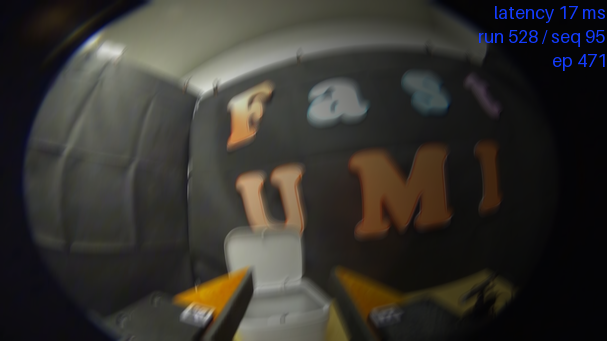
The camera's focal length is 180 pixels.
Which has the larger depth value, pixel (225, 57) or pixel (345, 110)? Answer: Pixel (225, 57)
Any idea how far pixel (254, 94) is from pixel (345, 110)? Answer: 0.494 meters
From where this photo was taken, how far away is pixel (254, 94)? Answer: 0.859 meters
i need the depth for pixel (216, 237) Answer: 0.725 meters
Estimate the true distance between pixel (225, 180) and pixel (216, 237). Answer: 0.324 meters
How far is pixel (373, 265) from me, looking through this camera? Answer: 0.552 meters
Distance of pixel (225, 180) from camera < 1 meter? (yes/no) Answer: Yes
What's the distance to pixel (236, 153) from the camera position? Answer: 0.812 meters
